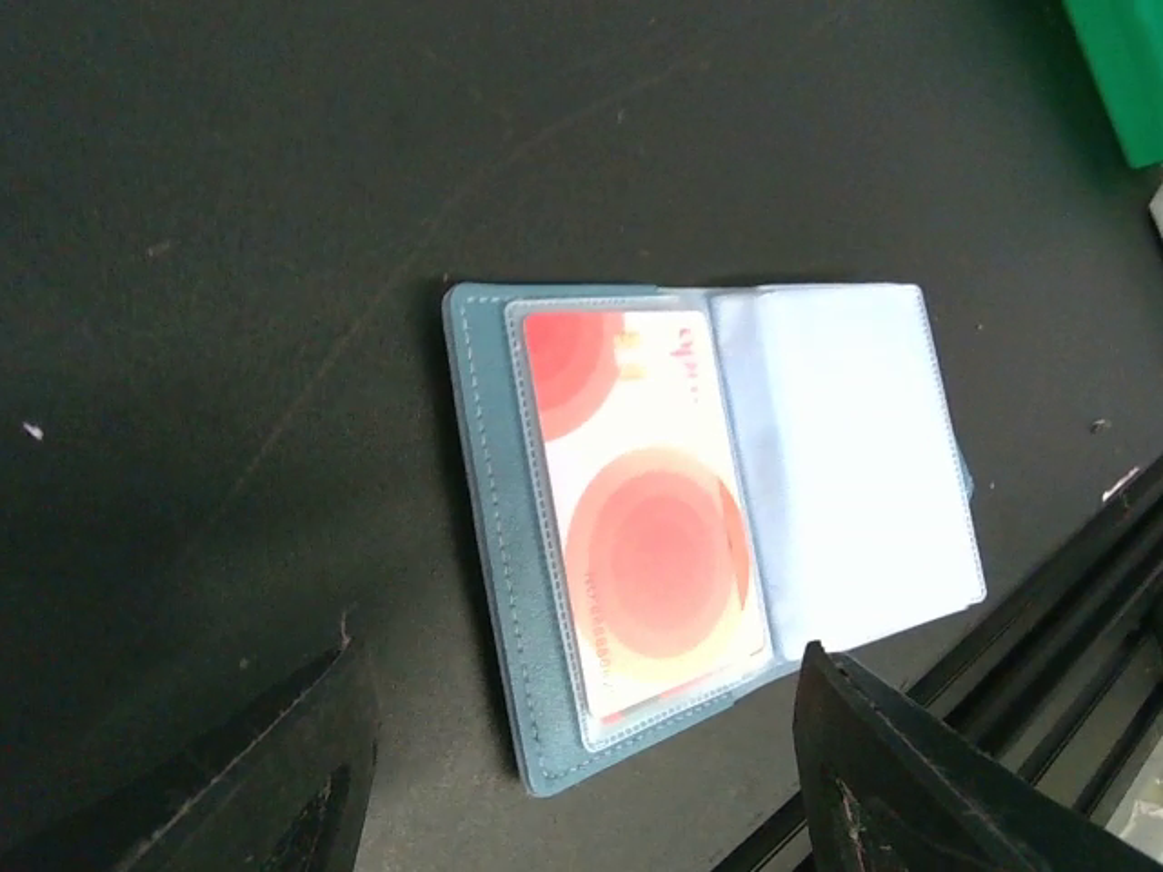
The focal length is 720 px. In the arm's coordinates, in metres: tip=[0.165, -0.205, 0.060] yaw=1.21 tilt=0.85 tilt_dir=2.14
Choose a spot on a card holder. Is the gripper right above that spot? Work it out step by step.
Card holder: pixel (636, 482)
Where the gripper would land: (435, 654)
Offset right in the image ≈ 0.041 m
Offset up in the image ≈ 0.036 m
Image right, in the arm's axes = (cos(yaw), sin(yaw)) = (cos(1.21), sin(1.21)) = (0.353, 0.936)
Image up, in the arm's axes = (-sin(yaw), cos(yaw)) = (-0.936, 0.353)
Move = offset right × image right + offset up × image up = 0.041 × (0.353, 0.936) + 0.036 × (-0.936, 0.353) = (-0.019, 0.051) m
Target = tip + move = (0.165, -0.205) + (-0.019, 0.051) = (0.146, -0.154) m
Length of the move = √((-0.019)² + 0.051²) = 0.054 m
Lined up (within 0.02 m)? 0.054 ≥ 0.02, so no
